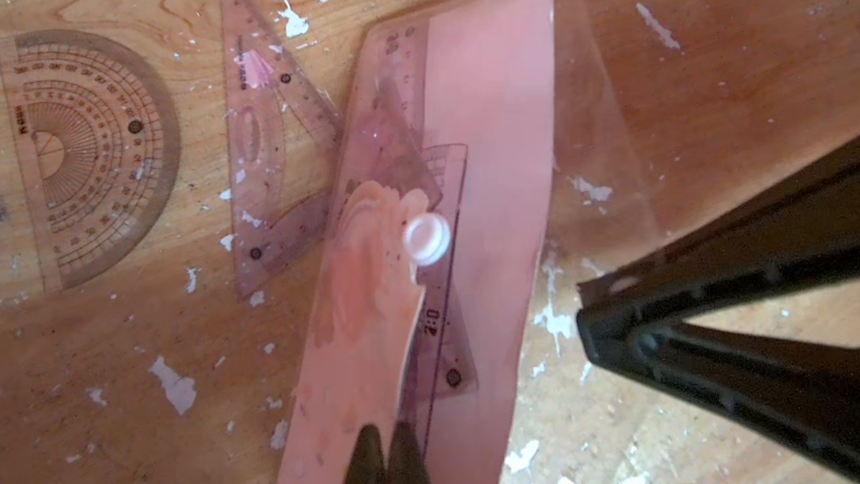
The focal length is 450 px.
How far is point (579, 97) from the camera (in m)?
0.205
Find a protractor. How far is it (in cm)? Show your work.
Position in the image: (89, 104)
Edges: (74, 31), (123, 257)
Span in the image = √((123 - 74)² + (257 - 31)²) = 231 px
Real span ≈ 9.1 cm
Depth = focal length · real span / span in the image = 450 · 9.1 / 231 = 17.7 cm
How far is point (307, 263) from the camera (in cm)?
17.1
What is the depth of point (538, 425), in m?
0.166
